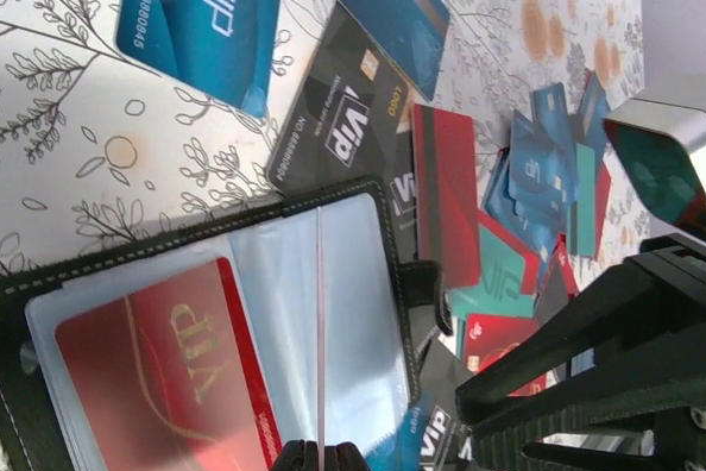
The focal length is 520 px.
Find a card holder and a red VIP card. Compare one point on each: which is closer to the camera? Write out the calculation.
Card holder: at (263, 237), depth ≈ 16.3 cm
Red VIP card: at (157, 350), depth ≈ 14.0 cm
Comparison: 14.0 < 16.3
Closer to the camera: red VIP card
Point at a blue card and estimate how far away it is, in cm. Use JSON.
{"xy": [203, 41], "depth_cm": 16.0}
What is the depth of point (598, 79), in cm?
43.5
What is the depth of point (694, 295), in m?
0.158
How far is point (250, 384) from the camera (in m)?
0.162
